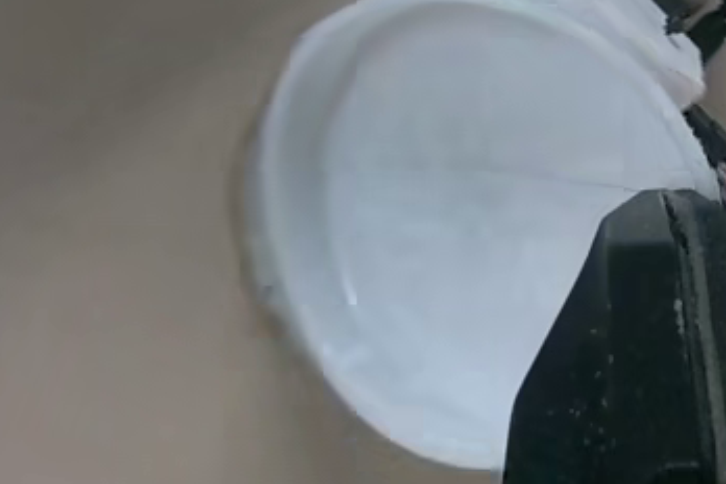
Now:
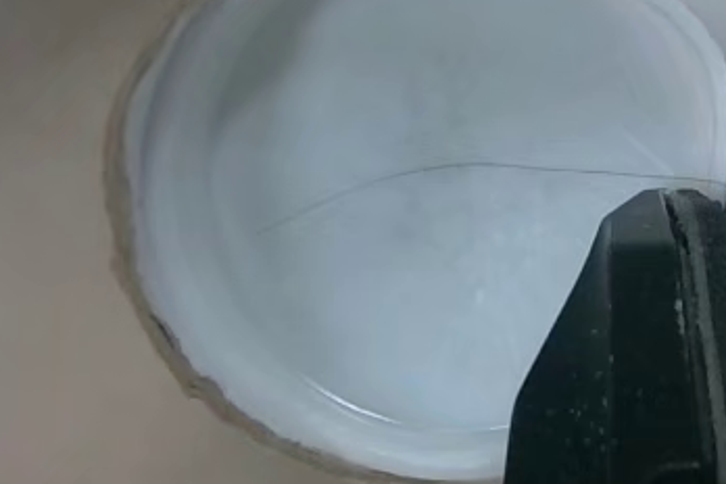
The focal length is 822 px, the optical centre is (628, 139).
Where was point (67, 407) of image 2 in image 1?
out of view
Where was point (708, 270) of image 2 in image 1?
on the gripper
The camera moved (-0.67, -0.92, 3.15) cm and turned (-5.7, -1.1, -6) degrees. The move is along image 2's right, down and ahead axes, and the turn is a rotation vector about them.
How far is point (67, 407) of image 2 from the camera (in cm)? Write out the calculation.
In image 1: out of view, so can't triangulate
Depth: about 19.9 cm
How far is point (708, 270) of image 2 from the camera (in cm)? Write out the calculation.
In image 1: it moves with the camera, so can't triangulate
Depth: about 7.2 cm
